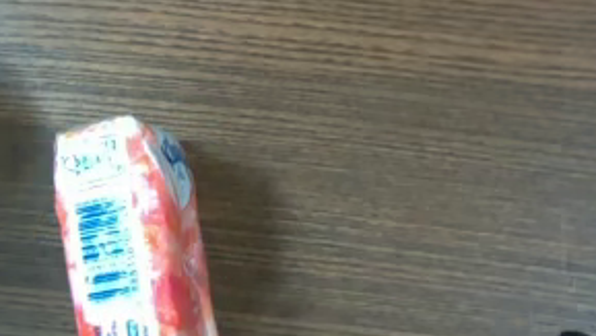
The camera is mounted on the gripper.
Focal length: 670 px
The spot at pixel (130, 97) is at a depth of 217 mm.
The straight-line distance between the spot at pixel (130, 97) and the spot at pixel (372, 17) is 85 mm.
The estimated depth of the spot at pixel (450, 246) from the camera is 220 mm.
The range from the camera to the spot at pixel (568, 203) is 223 mm.
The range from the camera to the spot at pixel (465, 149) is 223 mm.
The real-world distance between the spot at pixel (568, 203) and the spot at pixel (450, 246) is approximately 40 mm.
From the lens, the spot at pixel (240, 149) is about 218 mm away.
